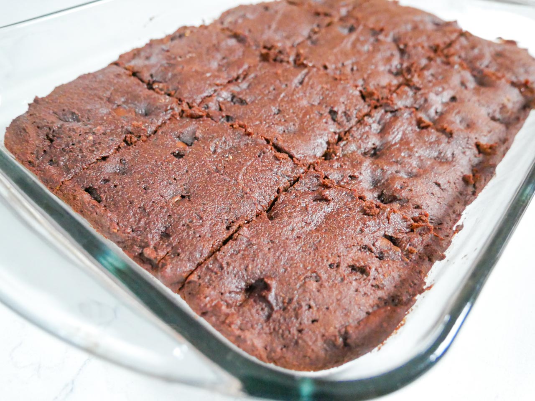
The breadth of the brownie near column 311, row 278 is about 6.0 centimeters.
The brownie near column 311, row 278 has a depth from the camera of 19.2 centimeters.
